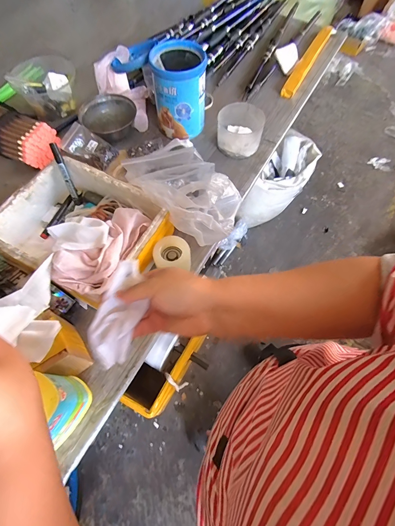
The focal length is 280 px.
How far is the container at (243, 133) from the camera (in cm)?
70.1
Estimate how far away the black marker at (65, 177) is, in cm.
57.6
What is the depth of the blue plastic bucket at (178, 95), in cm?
68.9
